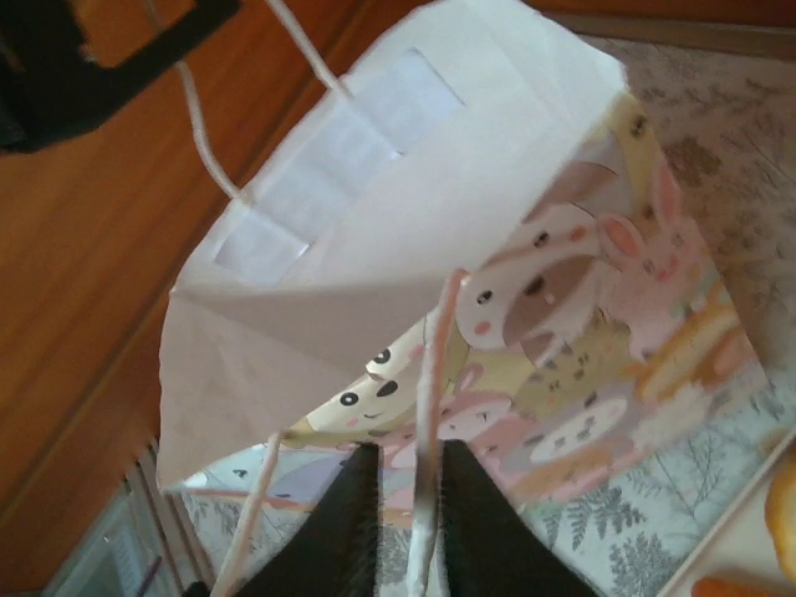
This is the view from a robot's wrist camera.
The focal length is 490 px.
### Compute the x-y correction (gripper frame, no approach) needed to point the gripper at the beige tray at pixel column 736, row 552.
right by 7.9in and down by 7.6in

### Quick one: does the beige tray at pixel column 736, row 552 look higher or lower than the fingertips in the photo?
lower

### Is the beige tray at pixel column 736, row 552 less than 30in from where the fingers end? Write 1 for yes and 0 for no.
1

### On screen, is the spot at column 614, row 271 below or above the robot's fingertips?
above

